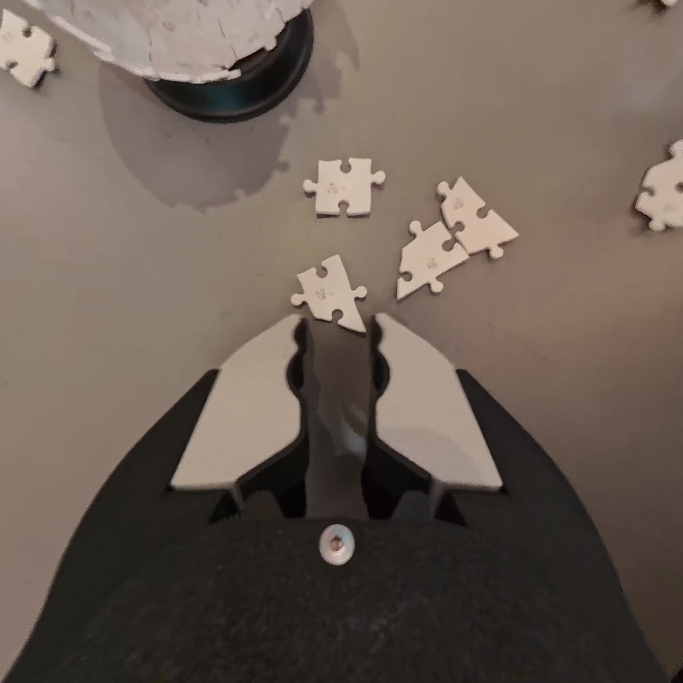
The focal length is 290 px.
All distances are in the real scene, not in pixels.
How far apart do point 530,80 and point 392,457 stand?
0.20 m

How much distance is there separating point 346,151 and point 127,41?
0.10 meters

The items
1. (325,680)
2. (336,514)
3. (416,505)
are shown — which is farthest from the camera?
(336,514)

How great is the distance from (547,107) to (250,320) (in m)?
0.18

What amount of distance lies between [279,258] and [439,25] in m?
0.14

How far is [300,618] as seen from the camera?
0.136 feet

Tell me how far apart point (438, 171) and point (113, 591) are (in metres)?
0.18

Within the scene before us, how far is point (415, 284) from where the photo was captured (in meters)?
0.14

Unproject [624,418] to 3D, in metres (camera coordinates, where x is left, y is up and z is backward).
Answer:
(-0.138, -0.038, -0.143)

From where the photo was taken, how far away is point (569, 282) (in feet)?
0.48

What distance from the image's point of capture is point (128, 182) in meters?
0.15

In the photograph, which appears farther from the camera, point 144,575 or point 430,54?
point 430,54

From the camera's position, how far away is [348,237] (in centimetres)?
14.7

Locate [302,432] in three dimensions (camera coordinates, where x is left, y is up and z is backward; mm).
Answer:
(10, -23, -73)

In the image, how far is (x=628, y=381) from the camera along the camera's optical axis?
0.14 meters

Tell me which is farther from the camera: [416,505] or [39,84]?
[39,84]

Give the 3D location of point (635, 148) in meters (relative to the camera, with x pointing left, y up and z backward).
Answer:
(-0.147, 0.097, -0.146)

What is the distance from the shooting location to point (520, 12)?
14.9 centimetres

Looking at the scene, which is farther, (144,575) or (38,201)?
(38,201)

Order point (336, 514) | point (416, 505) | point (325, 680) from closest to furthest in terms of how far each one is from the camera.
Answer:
point (325, 680)
point (416, 505)
point (336, 514)

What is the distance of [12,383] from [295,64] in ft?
0.69

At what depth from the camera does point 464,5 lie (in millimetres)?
149

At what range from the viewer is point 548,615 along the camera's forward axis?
0.04 metres
